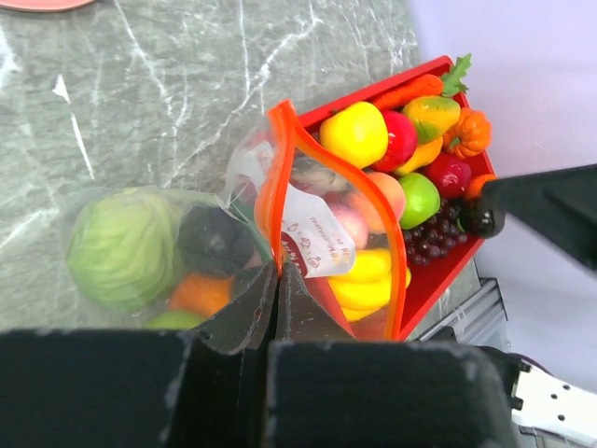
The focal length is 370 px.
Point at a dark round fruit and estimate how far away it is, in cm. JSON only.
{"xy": [481, 219], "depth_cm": 54.0}
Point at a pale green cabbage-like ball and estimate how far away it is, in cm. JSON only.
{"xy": [123, 259], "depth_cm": 26.5}
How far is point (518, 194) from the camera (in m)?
0.230
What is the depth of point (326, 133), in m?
0.409
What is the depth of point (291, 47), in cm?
49.7
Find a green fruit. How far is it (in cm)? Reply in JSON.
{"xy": [422, 193], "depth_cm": 50.8}
